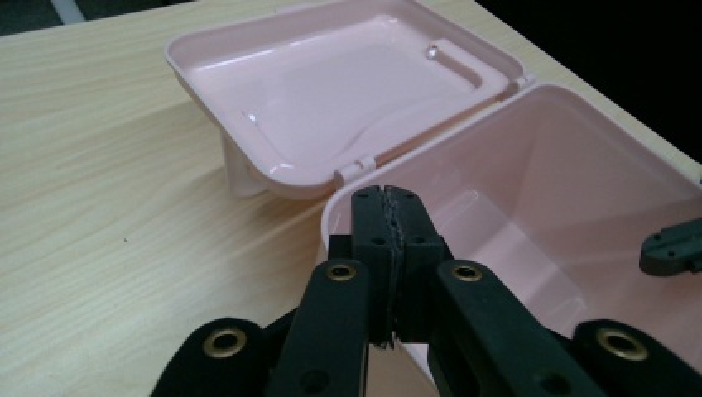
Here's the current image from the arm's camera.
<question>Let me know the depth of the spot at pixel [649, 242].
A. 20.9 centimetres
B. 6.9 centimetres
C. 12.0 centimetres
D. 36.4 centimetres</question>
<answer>A. 20.9 centimetres</answer>
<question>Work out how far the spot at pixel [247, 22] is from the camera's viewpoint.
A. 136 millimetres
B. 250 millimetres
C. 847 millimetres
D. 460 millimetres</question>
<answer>B. 250 millimetres</answer>
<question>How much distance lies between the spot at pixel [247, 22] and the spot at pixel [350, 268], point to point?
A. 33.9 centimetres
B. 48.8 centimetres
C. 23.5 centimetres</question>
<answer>C. 23.5 centimetres</answer>
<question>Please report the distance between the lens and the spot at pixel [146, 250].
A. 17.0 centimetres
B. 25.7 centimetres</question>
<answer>B. 25.7 centimetres</answer>
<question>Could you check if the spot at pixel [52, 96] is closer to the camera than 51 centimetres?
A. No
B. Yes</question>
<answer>B. Yes</answer>
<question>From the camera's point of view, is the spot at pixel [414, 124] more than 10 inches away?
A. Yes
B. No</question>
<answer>B. No</answer>
